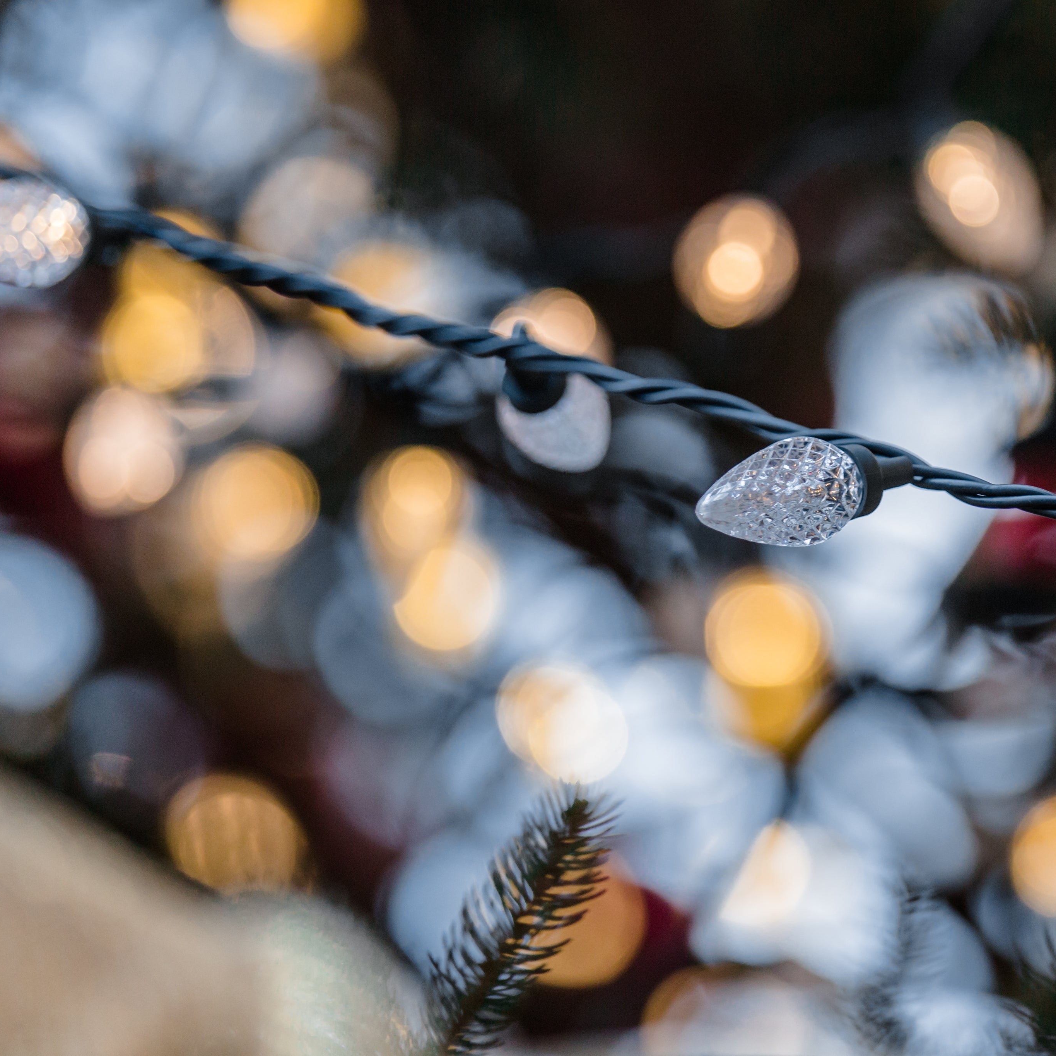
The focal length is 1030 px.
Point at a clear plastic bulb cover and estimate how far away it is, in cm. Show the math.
Pixel: (785, 494)
Opposite edges: (698, 513), (863, 479)
Span in pixels = √((863 - 698)² + (513 - 479)²) = 168 px
Physical span ≈ 2.4 cm
Distance = focal length · physical span / span in pixels = 1030 · 2.4 / 168 = 14.7 cm
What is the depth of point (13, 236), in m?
0.18
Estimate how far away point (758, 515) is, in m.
0.15
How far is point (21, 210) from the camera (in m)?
0.18
